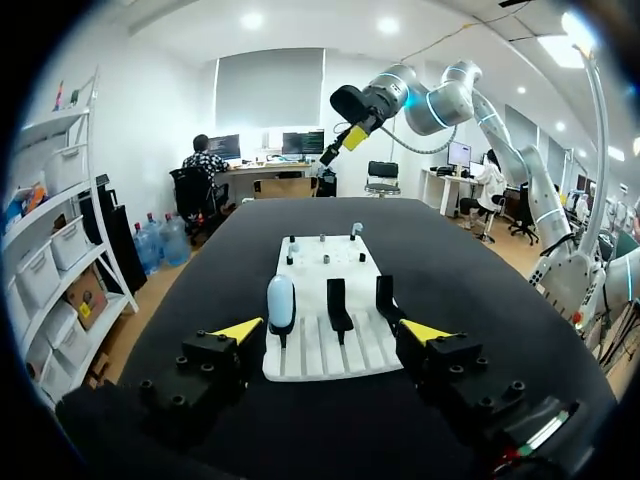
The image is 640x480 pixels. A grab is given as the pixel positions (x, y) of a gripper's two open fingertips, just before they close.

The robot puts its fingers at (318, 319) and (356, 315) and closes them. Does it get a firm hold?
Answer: Yes

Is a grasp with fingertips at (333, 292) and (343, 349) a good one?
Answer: Yes

